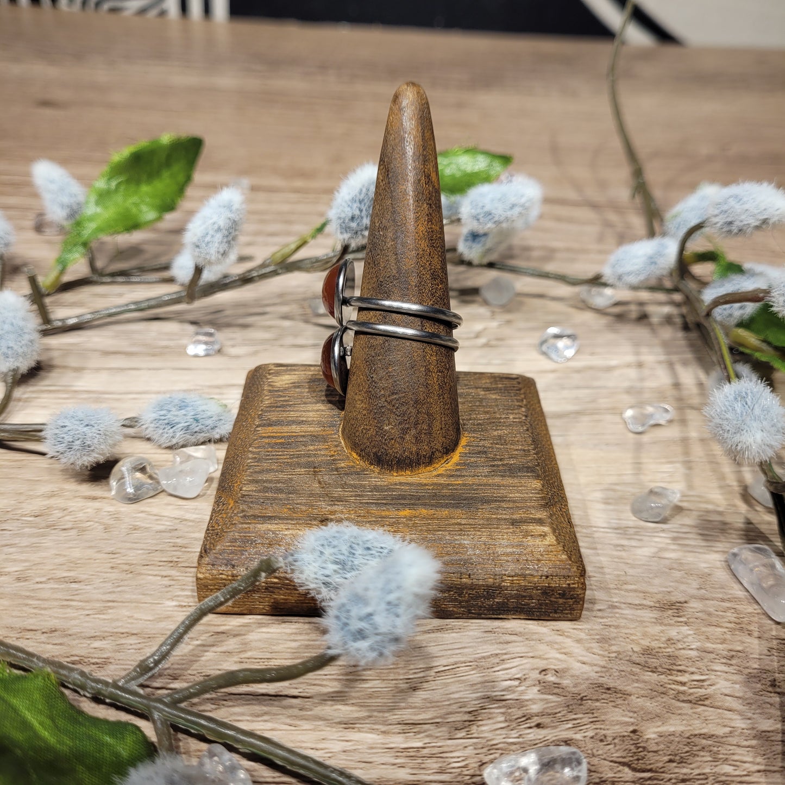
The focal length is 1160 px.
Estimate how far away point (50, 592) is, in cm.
20.7
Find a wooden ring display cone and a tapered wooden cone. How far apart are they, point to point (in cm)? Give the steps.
Wooden ring display cone: pixel (400, 437), depth ~ 21.3 cm
Tapered wooden cone: pixel (414, 274), depth ~ 20.7 cm
Offset in the image plane ~ 2.9 cm
Depth offset = 21.3 - 20.7 = 0.6 cm
Distance = sqrt(offset in the image plane**2 + depth offset**2) = sqrt(2.9**2 + 0.6**2) = 3.0 cm
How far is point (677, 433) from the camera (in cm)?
25.0
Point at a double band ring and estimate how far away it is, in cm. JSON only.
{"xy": [347, 325], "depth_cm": 21.3}
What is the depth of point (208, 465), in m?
0.230
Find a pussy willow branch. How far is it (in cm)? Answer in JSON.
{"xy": [199, 291], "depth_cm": 25.7}
